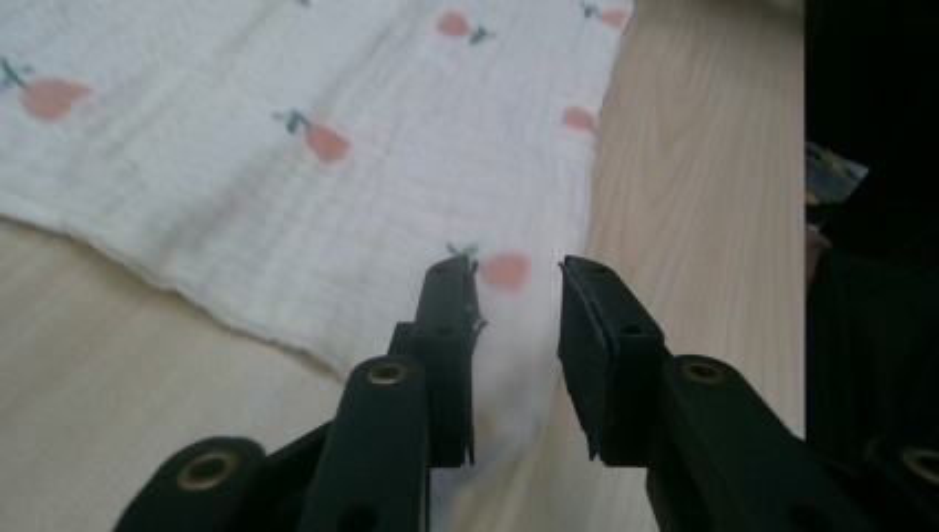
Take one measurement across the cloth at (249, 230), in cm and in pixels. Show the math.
Real size ≈ 16.4 cm
Edges: (58, 230), (583, 230)
Size in pixels = 583 − 58 = 525 px
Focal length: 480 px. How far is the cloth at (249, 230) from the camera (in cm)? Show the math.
Depth = focal length × real size / size in pixels = 480 × 16.4 / 525 = 15.0 cm
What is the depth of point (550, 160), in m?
0.197
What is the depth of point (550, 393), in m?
0.144
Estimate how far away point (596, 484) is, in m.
0.135
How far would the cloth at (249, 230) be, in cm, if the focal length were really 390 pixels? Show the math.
Depth = focal length × real size / size in pixels = 390 × 16.4 / 525 = 12.2 cm
